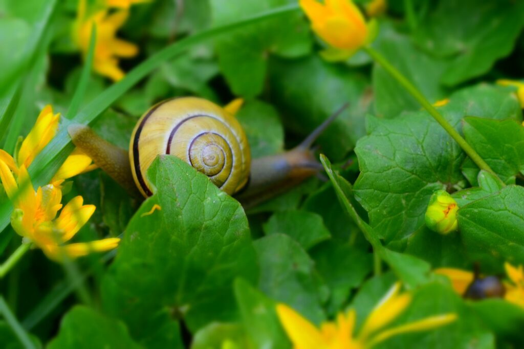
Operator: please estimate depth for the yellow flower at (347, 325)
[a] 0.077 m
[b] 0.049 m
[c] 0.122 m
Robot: c
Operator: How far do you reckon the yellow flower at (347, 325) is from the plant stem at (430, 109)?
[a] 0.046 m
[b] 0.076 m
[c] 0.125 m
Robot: a
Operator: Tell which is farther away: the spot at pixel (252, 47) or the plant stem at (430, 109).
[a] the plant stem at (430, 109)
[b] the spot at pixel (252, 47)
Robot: b
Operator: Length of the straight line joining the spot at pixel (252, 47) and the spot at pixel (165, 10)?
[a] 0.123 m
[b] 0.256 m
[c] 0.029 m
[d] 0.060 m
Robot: c
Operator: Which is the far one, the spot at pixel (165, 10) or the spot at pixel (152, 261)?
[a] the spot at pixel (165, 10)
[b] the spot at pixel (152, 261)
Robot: a
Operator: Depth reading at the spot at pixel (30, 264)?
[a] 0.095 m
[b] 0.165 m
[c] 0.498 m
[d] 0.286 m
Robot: b
